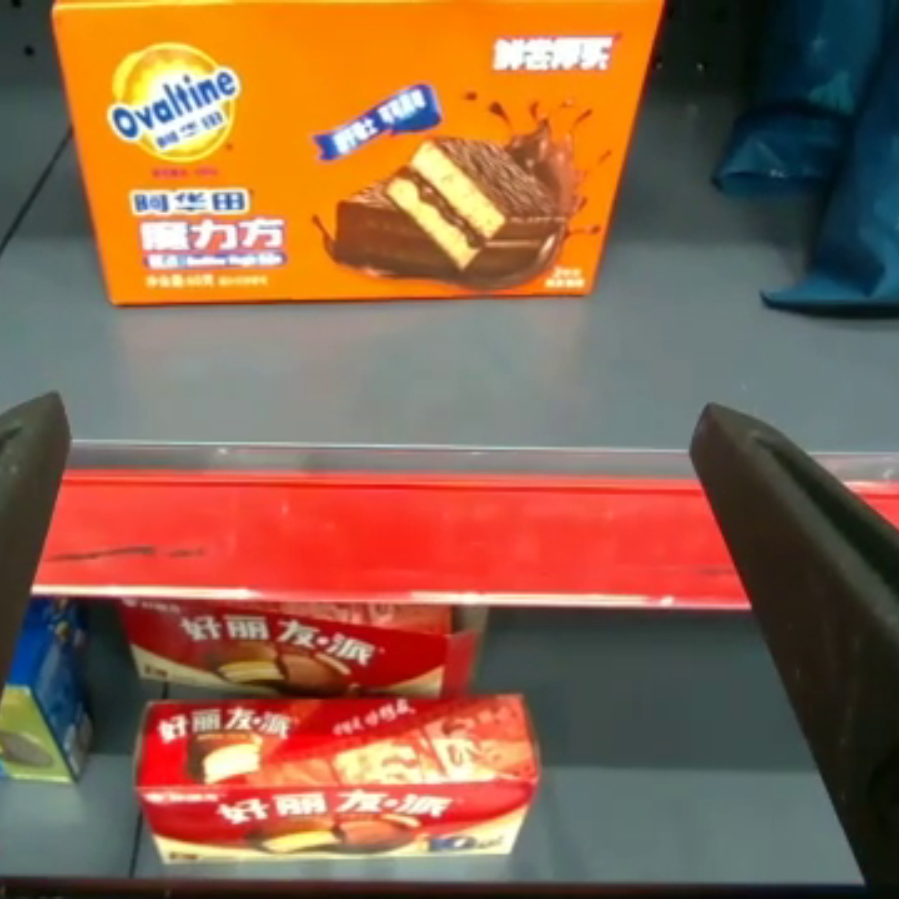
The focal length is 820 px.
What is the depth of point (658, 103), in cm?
42.3
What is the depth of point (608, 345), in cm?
27.0
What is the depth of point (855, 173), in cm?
27.7
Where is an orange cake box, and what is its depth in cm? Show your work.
Location: (345, 151)
Opposite edges: (78, 152), (625, 152)
Span in pixels = 625 - 78 = 547 px
Real span ≈ 17.1 cm
Distance from the camera = focal length * real span / span in pixels = 820 * 17.1 / 547 = 25.6 cm
